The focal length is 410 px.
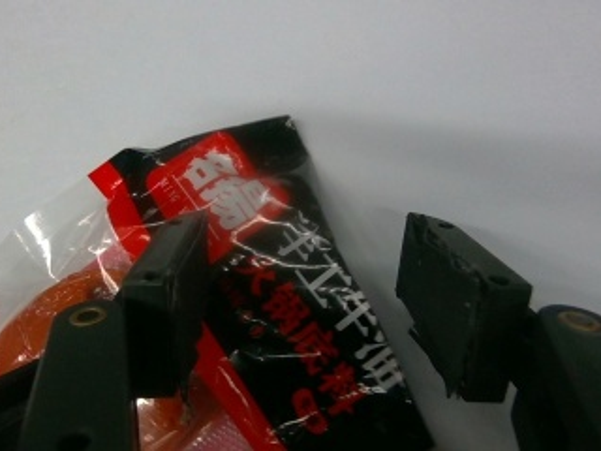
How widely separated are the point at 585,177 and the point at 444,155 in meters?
0.039

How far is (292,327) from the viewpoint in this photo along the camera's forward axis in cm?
10.0

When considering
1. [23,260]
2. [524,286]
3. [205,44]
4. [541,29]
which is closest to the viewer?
[524,286]

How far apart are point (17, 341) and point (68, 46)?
15.0 cm

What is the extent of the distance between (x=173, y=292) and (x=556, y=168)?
119 mm

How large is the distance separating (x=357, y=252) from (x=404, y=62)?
7.4 centimetres

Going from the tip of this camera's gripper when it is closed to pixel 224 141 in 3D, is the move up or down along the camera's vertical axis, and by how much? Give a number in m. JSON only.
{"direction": "up", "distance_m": 0.033}

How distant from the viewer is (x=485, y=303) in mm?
71

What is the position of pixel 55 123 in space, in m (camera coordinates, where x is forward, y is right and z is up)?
(0.167, -0.106, 0.044)

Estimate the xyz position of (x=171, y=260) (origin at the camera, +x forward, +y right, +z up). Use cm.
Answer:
(7.4, -2.4, -0.6)

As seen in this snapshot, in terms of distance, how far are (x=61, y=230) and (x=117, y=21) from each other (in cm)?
11.4

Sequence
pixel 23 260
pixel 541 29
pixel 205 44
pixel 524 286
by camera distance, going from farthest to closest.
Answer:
pixel 205 44, pixel 541 29, pixel 23 260, pixel 524 286

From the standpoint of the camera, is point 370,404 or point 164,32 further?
point 164,32

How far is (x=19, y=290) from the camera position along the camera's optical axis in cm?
11.9

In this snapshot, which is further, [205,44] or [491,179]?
[205,44]

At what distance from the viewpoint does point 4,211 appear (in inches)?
6.07

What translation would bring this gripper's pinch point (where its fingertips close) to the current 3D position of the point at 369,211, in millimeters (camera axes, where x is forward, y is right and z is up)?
(20, 23, 11)

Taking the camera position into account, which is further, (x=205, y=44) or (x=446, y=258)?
(x=205, y=44)

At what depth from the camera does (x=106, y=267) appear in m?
0.107

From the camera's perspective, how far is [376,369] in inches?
3.67

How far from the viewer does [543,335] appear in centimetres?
6.7

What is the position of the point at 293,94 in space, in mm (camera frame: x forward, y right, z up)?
(153, -3, 49)

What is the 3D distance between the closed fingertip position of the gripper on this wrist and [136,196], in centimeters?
5.4

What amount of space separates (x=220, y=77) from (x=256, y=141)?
0.048 meters

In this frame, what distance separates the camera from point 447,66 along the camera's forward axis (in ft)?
0.485

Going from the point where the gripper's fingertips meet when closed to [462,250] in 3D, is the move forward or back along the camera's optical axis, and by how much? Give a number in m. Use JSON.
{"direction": "back", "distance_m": 0.031}

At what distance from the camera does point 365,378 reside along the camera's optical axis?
0.093 metres
